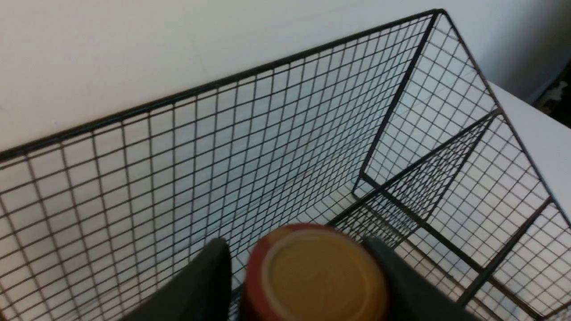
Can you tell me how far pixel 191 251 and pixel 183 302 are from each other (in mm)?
367

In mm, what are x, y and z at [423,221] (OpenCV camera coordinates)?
(174, 71, 514)

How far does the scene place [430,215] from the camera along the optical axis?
0.531 metres

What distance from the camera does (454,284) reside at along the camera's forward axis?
0.455 metres

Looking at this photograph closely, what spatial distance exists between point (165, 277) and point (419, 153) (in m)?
0.403

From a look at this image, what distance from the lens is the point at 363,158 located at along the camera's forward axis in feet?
1.875

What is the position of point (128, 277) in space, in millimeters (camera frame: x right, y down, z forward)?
(-153, 107, 388)

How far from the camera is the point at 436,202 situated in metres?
0.549

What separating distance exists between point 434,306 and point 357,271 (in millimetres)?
18

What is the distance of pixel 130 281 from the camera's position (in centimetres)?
38.9

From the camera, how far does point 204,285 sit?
8.8cm

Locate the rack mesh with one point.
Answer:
(223, 82)

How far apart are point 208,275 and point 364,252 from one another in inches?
1.45

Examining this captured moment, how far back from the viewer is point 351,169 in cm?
55.8

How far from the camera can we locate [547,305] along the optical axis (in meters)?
0.465
